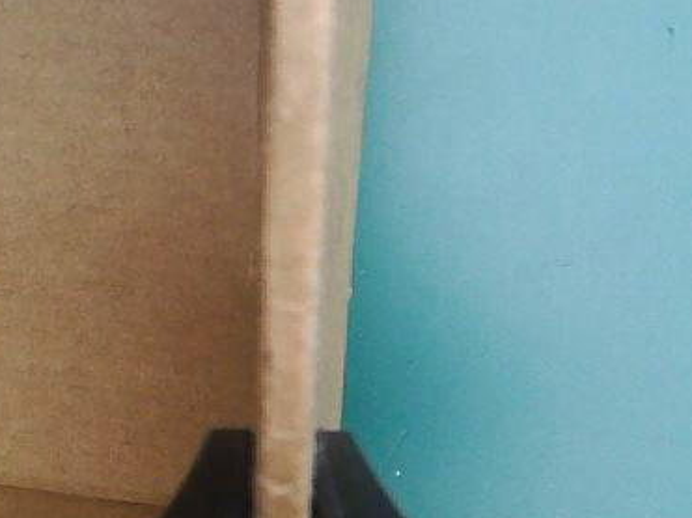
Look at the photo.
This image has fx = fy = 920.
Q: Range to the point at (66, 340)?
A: 21.9 centimeters
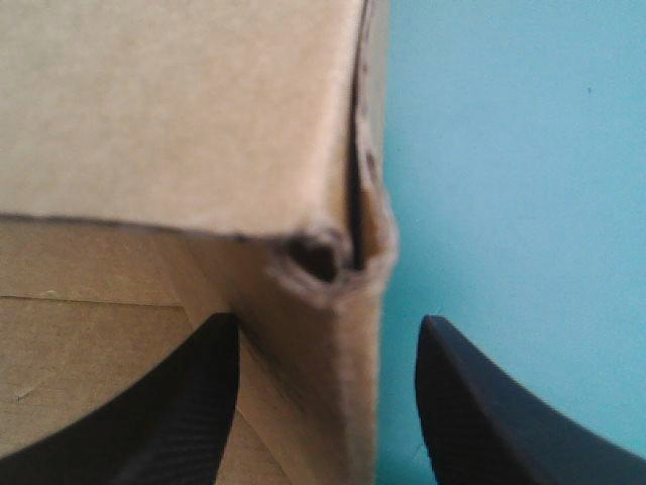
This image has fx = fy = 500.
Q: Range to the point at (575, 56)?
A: 23.8 centimeters
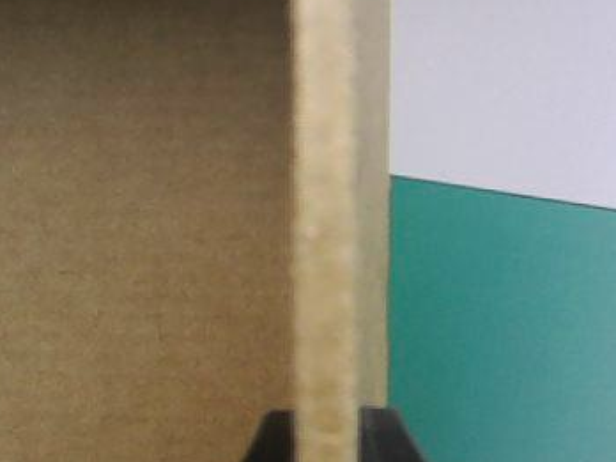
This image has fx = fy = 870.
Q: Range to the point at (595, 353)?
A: 54.1 centimeters
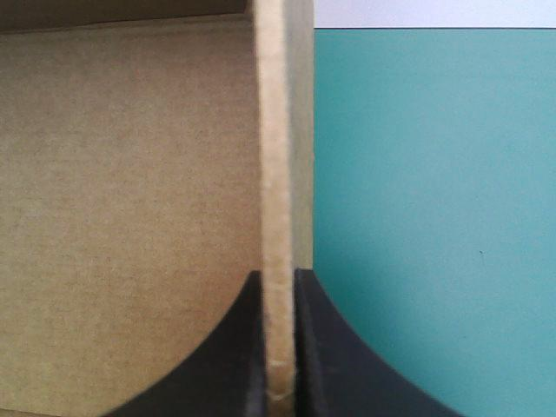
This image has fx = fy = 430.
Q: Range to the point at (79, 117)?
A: 18.6 centimeters
